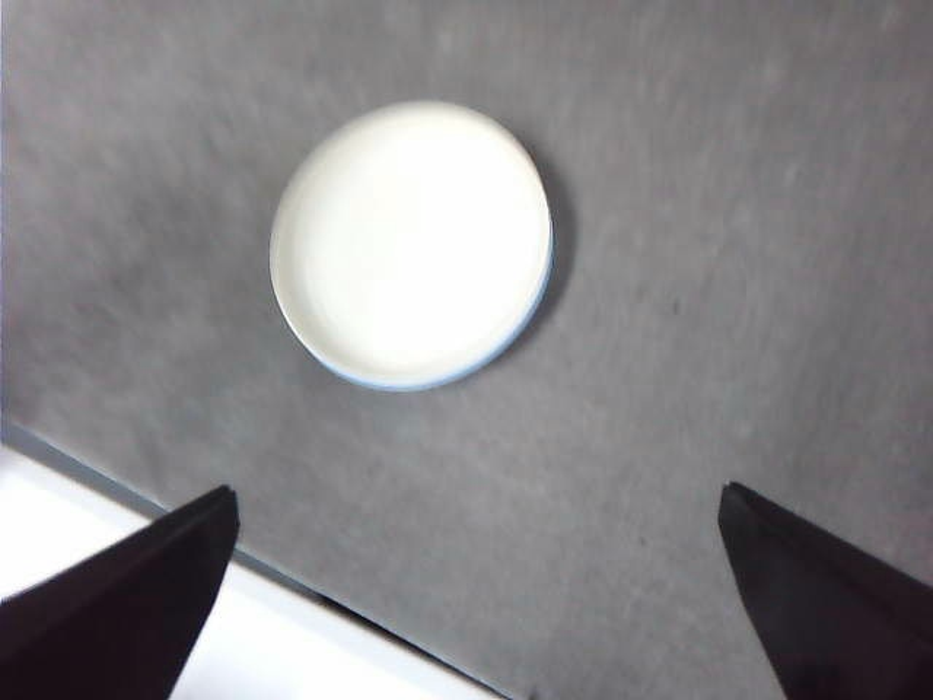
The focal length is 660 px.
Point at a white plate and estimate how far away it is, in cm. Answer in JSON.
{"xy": [411, 241], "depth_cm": 48.1}
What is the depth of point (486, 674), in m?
0.38
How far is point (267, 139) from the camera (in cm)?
56.1
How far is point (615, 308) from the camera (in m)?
0.43
